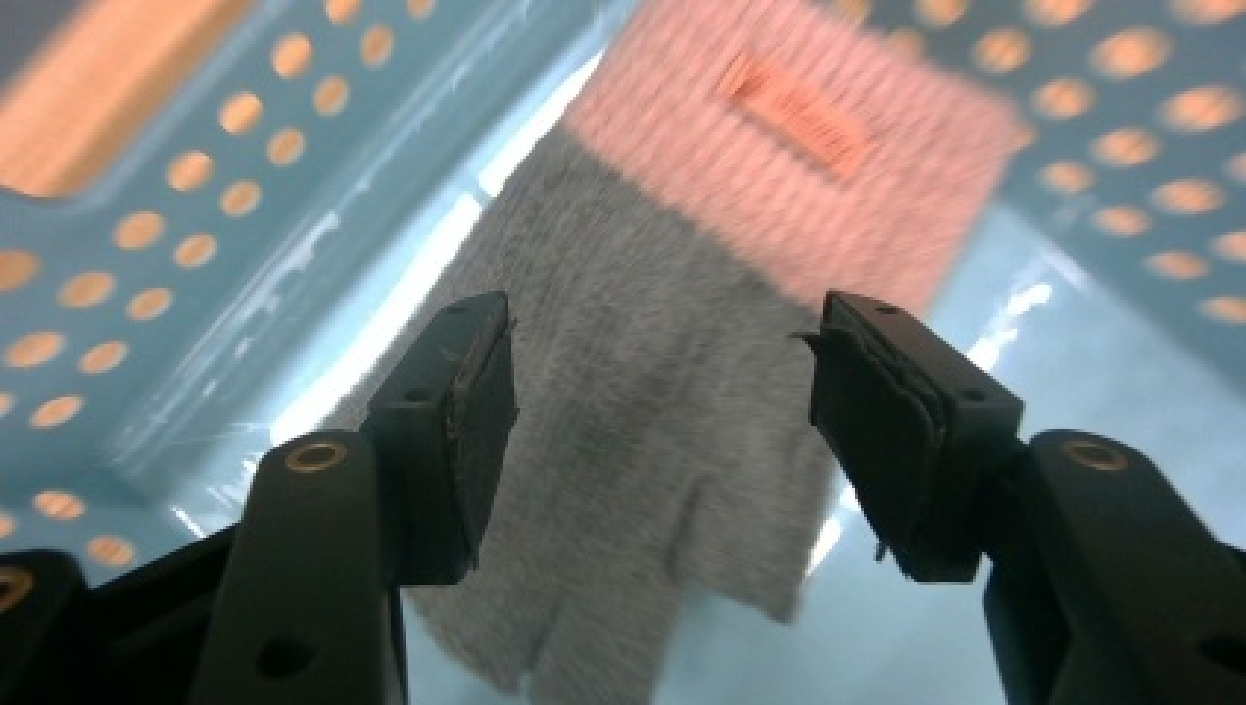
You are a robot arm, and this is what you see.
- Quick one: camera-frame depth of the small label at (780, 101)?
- Approximately 0.154 meters.
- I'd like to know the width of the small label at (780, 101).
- Around 0.013 meters, I'd say.
